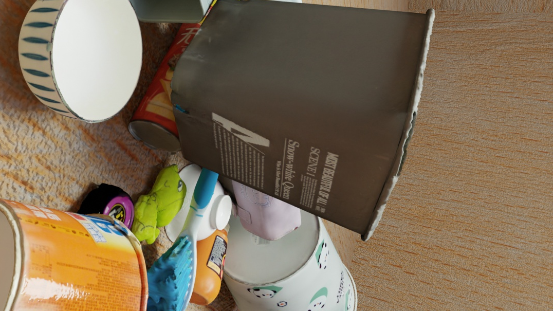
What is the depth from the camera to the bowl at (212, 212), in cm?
68.2
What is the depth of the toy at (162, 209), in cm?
60.1
